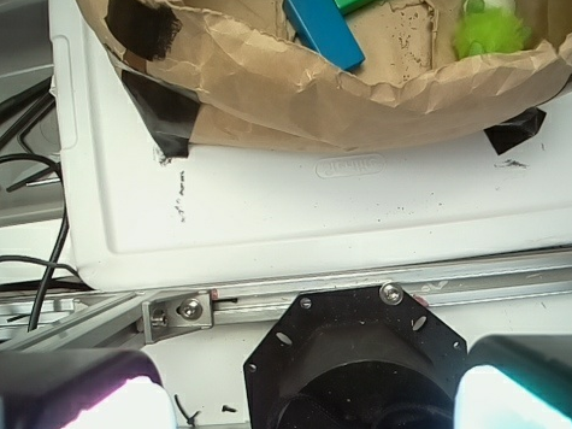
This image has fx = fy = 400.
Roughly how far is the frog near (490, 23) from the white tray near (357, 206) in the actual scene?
around 14.5 centimeters

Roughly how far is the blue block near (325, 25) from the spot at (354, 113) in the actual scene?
around 12.4 centimeters

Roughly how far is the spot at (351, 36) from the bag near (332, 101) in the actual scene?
around 12.4 centimeters

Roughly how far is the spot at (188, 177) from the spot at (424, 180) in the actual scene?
around 17.3 centimeters

